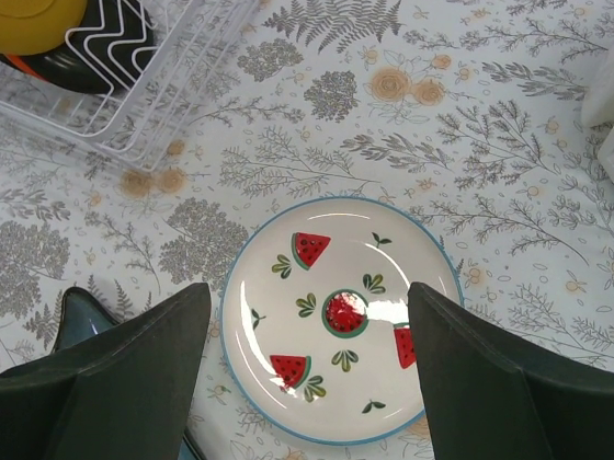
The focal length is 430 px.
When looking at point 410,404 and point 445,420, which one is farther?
point 410,404

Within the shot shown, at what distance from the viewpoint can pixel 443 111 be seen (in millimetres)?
425

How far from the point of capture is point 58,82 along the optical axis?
466 mm

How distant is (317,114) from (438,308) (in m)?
0.366

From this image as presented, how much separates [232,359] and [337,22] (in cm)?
37.4

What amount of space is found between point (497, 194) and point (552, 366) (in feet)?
1.132

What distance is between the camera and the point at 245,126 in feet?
1.523

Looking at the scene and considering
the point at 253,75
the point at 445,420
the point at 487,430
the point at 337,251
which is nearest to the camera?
the point at 487,430

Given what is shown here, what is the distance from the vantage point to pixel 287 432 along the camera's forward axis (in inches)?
13.39

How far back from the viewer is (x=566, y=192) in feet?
1.243

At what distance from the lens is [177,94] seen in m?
0.491

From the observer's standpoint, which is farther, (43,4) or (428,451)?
(43,4)

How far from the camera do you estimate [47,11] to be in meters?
0.413

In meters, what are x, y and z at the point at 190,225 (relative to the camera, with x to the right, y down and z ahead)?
(-0.119, -0.005, 0.442)

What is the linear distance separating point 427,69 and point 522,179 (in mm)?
149

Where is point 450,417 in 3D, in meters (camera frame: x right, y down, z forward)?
(0.035, 0.046, 0.104)

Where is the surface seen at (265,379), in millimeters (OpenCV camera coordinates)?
(-35, 127, 362)

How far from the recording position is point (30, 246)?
47.2 centimetres

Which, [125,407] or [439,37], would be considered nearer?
[125,407]

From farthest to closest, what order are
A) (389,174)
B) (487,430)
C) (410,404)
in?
(389,174) > (410,404) > (487,430)

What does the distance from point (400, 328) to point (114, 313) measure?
0.918 ft

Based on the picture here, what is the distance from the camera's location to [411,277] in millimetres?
365

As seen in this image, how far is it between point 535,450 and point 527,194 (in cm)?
36.7
